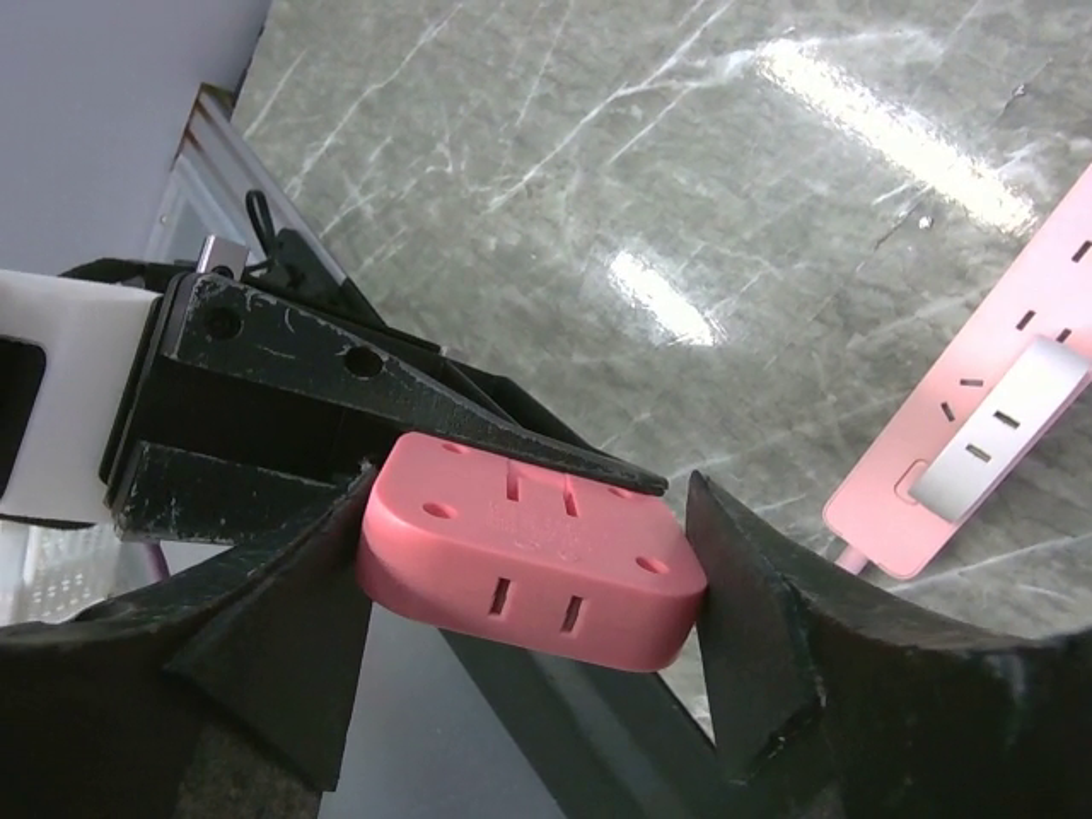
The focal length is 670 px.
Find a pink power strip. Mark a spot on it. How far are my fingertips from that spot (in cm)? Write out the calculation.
Where the fingertips would meet: at (534, 489), depth ≈ 14.9 cm
Pink power strip: at (483, 545), depth ≈ 11.0 cm
Ahead = object depth − fingertip depth = 11.0 − 14.9 = -3.9 cm
Right of the fingertips ≈ -0.7 cm
Down from the fingertips ≈ 0.4 cm
Distance = √(ahead² + right² + down²) = √((-3.9)² + (-0.7)² + 0.4²) = 4.0 cm
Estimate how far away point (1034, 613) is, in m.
0.268
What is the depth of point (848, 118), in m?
0.298
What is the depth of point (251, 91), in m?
0.573
